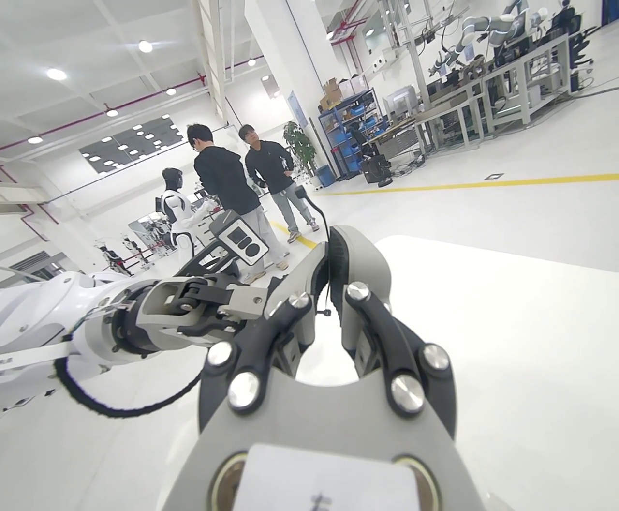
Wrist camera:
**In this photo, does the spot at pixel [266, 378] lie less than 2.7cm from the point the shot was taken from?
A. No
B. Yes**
A

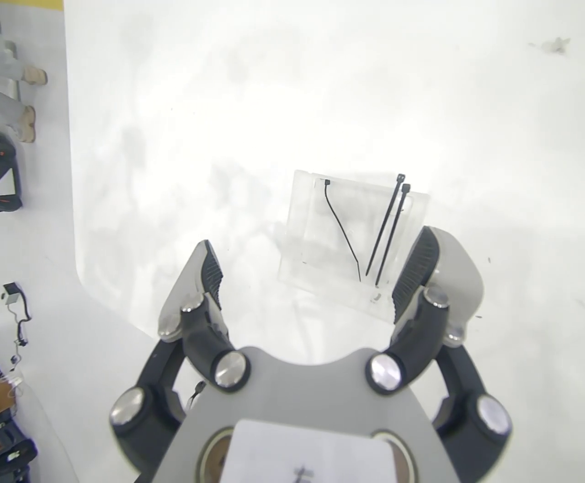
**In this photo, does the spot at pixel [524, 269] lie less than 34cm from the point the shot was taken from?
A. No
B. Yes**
B

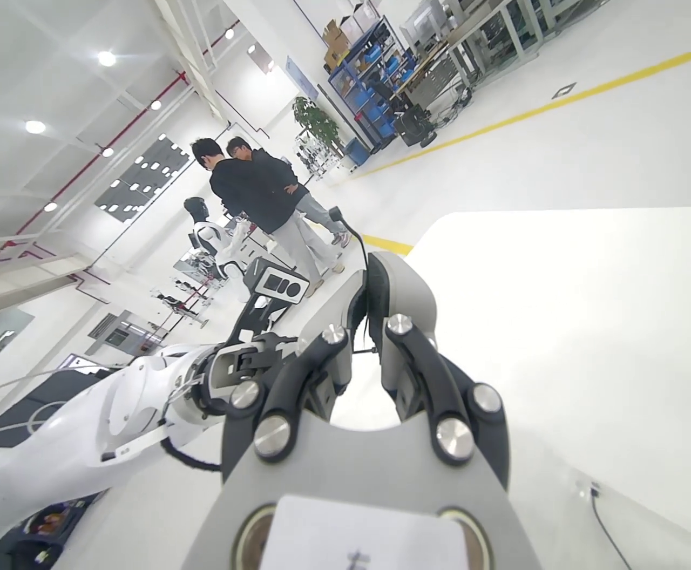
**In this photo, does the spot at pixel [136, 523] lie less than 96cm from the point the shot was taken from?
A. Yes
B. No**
B

